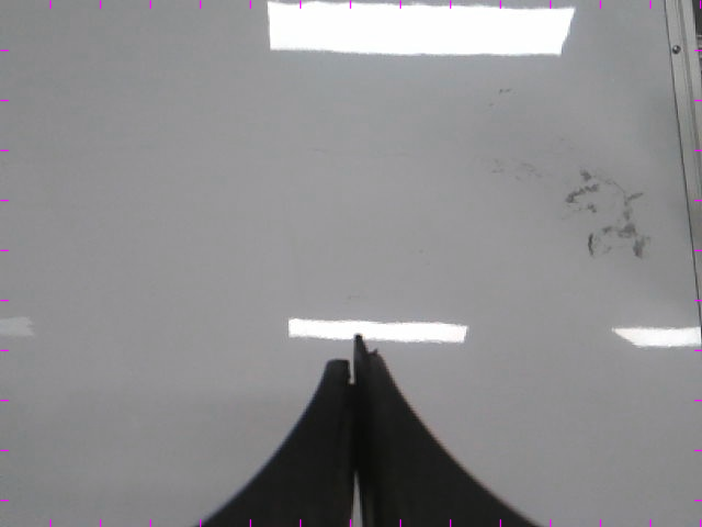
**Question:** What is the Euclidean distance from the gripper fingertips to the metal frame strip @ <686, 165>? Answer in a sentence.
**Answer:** The gap from the gripper tips to the metal frame strip @ <686, 165> is around 34.6 centimeters.

